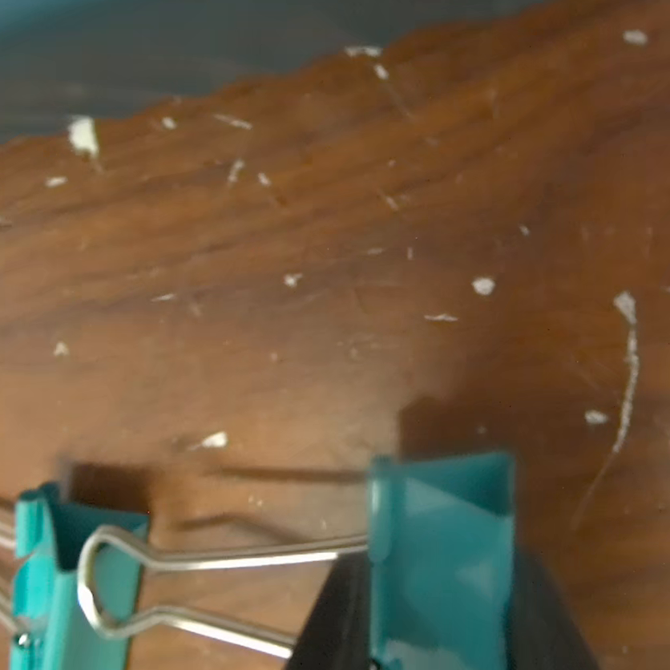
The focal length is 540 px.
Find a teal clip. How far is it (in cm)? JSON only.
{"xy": [439, 513], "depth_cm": 8.5}
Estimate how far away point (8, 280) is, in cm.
12.2
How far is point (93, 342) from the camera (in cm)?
11.8
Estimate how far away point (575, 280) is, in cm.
9.3
